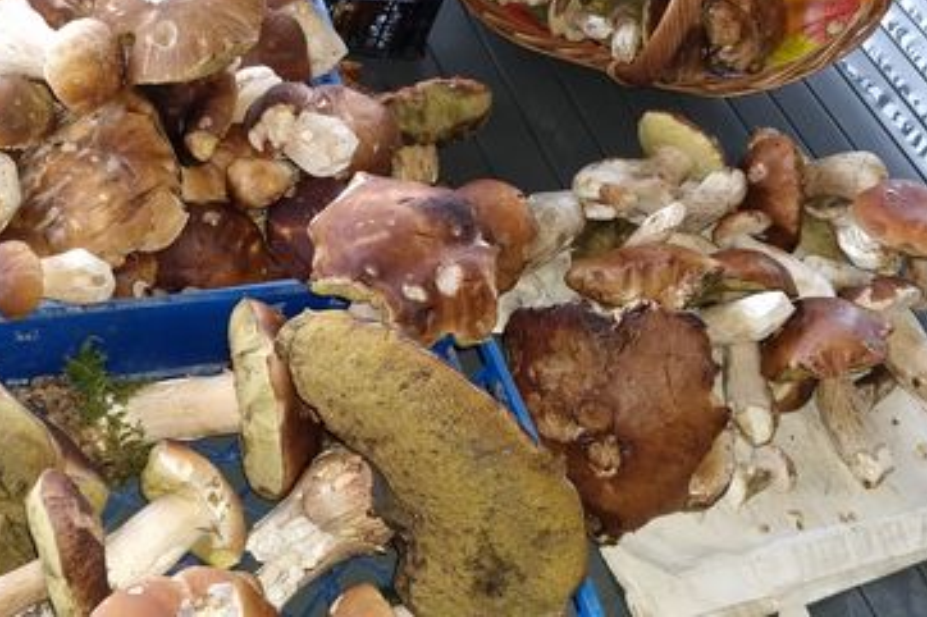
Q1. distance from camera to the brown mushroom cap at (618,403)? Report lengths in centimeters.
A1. I'd say 103 centimeters.

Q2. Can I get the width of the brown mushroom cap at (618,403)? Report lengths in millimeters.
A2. I'd estimate 157 millimeters.

